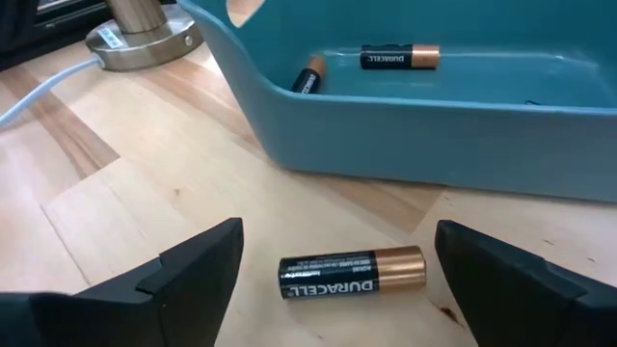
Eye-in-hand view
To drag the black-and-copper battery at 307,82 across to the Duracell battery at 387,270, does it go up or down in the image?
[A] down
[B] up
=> A
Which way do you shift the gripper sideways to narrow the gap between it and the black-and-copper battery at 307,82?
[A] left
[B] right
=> A
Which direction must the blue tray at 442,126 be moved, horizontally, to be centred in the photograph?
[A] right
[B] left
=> B
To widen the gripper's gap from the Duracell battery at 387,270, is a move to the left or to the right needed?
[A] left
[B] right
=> A
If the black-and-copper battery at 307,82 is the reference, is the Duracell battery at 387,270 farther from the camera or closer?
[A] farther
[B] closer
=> B
